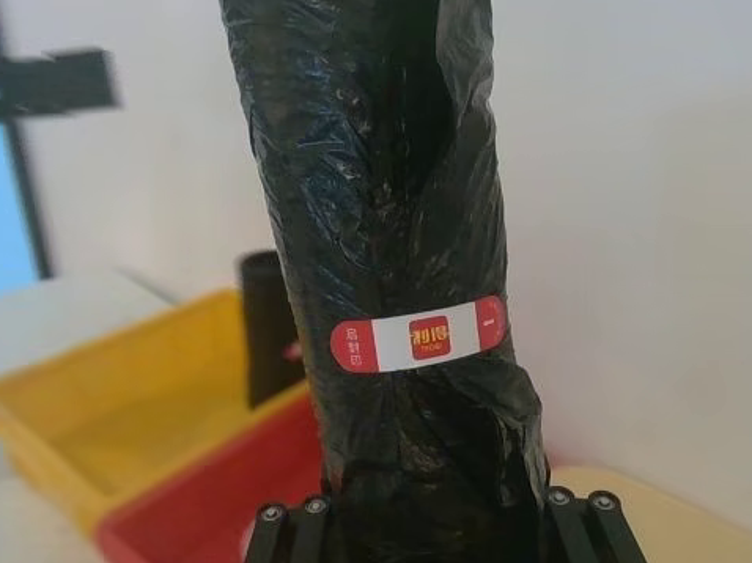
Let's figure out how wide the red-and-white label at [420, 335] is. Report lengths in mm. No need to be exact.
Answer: 10 mm
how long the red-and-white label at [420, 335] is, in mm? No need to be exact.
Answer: 35 mm
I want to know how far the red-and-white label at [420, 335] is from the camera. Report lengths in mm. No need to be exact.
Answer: 115 mm
